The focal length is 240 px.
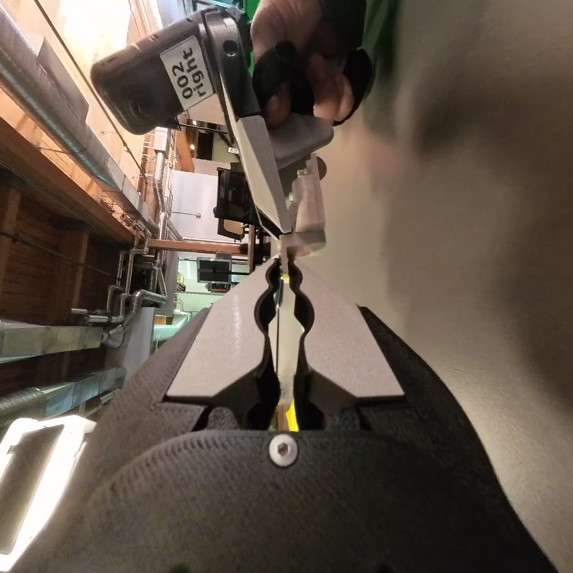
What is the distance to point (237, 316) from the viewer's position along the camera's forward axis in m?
0.091

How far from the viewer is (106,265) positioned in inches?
184.15

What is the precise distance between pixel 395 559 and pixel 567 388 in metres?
0.068

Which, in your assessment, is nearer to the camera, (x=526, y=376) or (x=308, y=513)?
(x=308, y=513)

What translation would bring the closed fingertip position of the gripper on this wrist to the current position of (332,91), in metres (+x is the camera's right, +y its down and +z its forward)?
(0.033, -0.123, 0.018)

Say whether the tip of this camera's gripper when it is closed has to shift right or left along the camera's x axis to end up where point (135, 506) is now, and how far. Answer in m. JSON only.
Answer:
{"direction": "left", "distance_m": 0.027}

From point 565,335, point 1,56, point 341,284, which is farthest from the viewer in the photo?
point 1,56

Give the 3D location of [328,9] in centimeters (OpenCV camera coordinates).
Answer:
(2.7, -17.8, 15.4)

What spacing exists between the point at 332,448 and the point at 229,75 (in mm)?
175

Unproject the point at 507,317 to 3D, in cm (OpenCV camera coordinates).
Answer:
(7.5, 1.0, 8.1)

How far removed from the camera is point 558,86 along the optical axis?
7.1 cm

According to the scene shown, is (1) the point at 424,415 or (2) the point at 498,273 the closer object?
(1) the point at 424,415

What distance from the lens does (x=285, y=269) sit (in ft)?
0.440

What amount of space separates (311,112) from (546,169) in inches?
5.29

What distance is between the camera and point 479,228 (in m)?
0.093

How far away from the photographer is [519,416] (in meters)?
0.077

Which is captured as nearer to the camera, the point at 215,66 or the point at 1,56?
the point at 215,66

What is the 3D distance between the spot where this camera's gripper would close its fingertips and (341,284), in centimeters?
8.1

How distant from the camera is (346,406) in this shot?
0.211 feet

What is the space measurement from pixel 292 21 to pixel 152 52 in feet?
0.321

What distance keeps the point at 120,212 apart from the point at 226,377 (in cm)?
553.1

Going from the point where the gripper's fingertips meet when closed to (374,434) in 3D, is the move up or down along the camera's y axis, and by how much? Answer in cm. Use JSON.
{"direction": "down", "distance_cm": 4.8}

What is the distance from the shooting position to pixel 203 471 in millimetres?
47

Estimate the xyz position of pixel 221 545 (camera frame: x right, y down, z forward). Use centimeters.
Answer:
(-1.0, 4.2, 3.9)

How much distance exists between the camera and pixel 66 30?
309.1 centimetres

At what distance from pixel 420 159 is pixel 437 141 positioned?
0.037 feet

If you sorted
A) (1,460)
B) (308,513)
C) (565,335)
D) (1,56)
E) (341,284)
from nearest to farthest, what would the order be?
(308,513) < (565,335) < (341,284) < (1,460) < (1,56)
